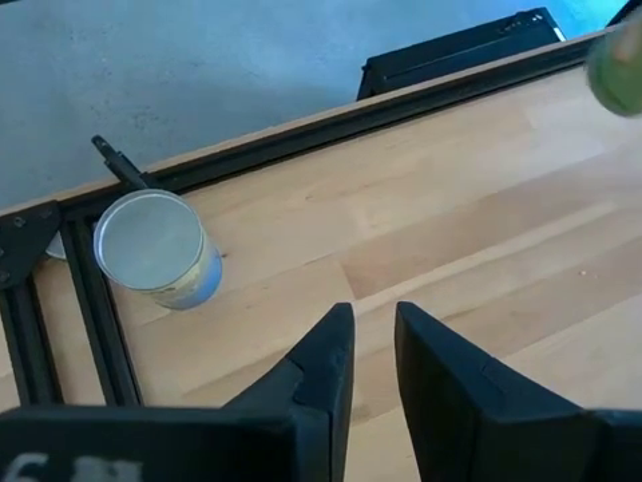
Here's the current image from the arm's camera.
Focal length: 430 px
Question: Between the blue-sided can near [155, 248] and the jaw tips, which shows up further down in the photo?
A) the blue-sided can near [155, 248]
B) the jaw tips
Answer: B

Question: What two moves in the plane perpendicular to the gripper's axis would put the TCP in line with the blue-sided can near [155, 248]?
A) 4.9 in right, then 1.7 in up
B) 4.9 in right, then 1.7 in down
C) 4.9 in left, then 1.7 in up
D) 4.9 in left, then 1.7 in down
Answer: D

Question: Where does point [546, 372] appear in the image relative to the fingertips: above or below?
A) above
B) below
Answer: B

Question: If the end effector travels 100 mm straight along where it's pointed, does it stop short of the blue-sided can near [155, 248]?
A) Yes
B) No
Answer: A

